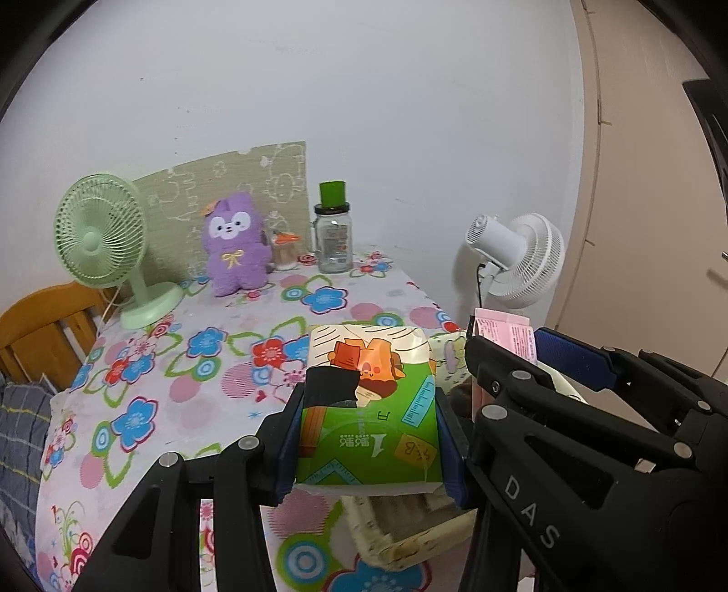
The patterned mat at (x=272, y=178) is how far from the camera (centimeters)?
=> 56.0 cm
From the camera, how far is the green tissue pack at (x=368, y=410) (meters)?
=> 0.100 m
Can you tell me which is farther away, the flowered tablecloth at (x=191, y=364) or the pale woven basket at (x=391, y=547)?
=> the flowered tablecloth
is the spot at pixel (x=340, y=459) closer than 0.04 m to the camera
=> no
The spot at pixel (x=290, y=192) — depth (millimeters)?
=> 593 mm
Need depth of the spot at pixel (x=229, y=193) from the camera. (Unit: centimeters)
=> 54.0 cm
